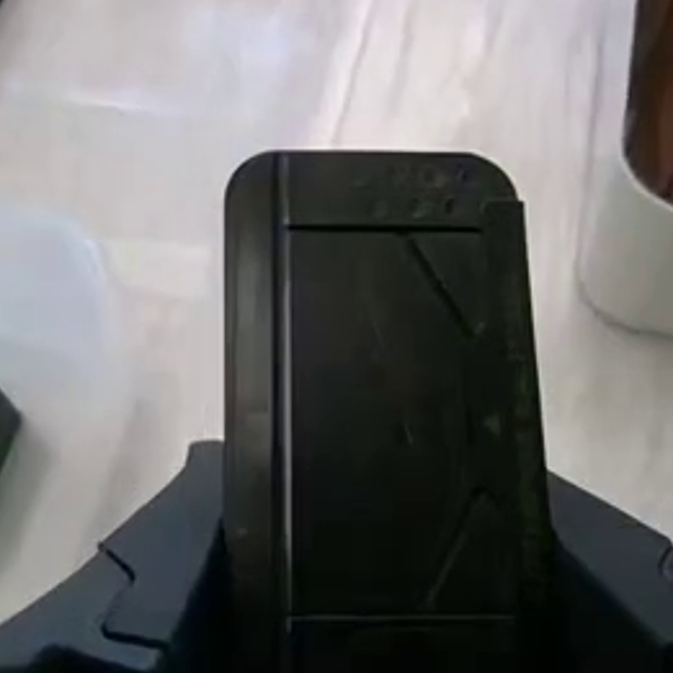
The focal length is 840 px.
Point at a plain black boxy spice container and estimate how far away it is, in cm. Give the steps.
Position in the image: (385, 437)
Edges: (225, 443), (542, 443)
Size in the image = 542 − 225 = 317 px
Real size ≈ 2.9 cm
Depth = focal length × real size ÷ size in the image = 840 × 2.9 ÷ 317 = 7.7 cm
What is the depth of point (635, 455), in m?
0.291
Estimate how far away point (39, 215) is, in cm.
35.7
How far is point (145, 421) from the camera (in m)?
0.311
